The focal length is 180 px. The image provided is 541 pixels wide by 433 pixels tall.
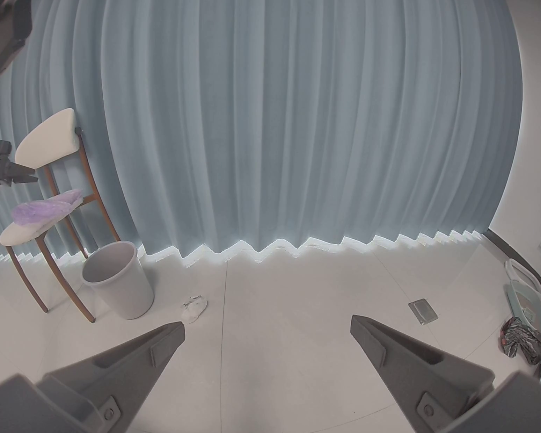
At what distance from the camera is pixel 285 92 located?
1.896 ft

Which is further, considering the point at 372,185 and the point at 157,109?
the point at 372,185

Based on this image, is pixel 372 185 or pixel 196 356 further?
pixel 372 185

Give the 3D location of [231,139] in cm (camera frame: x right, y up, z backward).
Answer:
(-15.4, 30.2, -68.7)

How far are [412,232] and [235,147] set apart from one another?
1.08 m

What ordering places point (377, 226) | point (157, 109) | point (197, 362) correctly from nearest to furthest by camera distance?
1. point (197, 362)
2. point (157, 109)
3. point (377, 226)

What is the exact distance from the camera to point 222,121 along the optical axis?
24.56 inches

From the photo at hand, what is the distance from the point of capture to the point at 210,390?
0.36 meters

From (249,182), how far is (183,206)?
30.8 centimetres

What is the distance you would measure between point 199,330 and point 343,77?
40.78 inches

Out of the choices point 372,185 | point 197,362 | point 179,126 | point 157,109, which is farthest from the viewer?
point 372,185

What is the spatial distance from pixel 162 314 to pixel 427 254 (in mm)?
1379

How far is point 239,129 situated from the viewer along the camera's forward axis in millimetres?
653

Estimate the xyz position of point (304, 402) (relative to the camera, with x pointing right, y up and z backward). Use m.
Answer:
(0.094, -0.494, -0.337)

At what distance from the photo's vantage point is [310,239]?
97.4 centimetres

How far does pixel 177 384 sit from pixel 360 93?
115.6 centimetres

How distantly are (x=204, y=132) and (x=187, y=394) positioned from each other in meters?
0.83

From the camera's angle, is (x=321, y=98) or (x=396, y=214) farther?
(x=396, y=214)

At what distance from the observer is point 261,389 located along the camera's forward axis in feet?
1.22

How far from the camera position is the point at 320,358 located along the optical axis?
1.468ft

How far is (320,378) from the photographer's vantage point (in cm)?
39.3

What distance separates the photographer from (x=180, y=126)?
635 mm

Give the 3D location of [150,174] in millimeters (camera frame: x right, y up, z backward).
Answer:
(-530, 197, -716)
